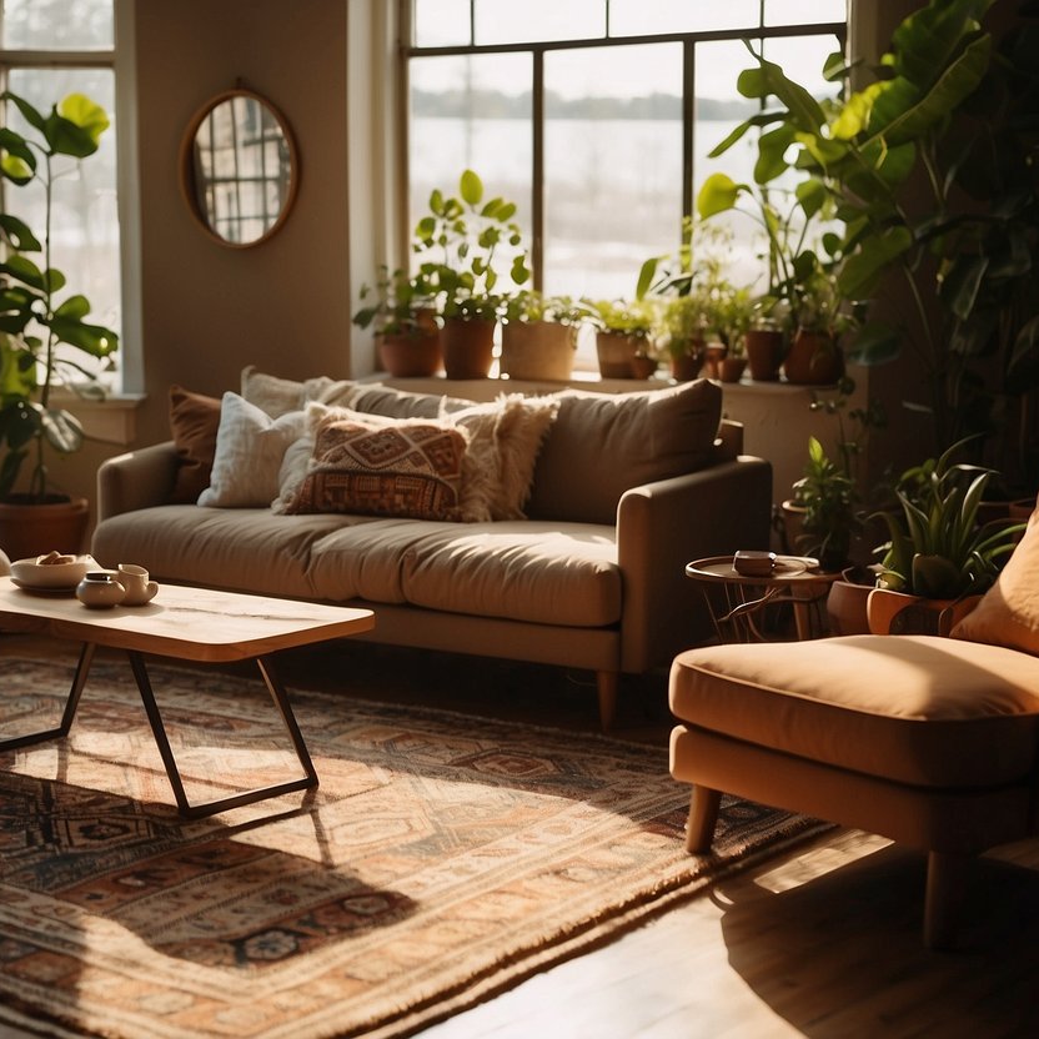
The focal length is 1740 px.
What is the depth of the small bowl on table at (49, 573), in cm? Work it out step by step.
Opposite edges: (9, 571), (101, 569)
Physical size ≈ 22.5 cm
Size in the image = √((101 - 9)² + (571 - 569)²) = 92 px
Distance = focal length × physical size / size in the image = 1740 × 22.5 / 92 = 425.5 cm
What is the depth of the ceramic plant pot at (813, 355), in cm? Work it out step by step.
Opposite edges: (783, 363), (844, 363)
Physical size ≈ 19.1 cm
Size in the image = 844 - 783 = 61 px
Distance = focal length × physical size / size in the image = 1740 × 19.1 / 61 = 544.8 cm
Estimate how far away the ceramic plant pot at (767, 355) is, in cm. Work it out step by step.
Opposite edges: (765, 329), (765, 382)
Physical size ≈ 17.2 cm
Size in the image = 382 - 329 = 53 px
Distance = focal length × physical size / size in the image = 1740 × 17.2 / 53 = 564.7 cm
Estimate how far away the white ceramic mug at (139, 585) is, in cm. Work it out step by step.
Opposite edges: (119, 583), (158, 583)
Physical size ≈ 9.4 cm
Size in the image = 158 - 119 = 39 px
Distance = focal length × physical size / size in the image = 1740 × 9.4 / 39 = 419.4 cm
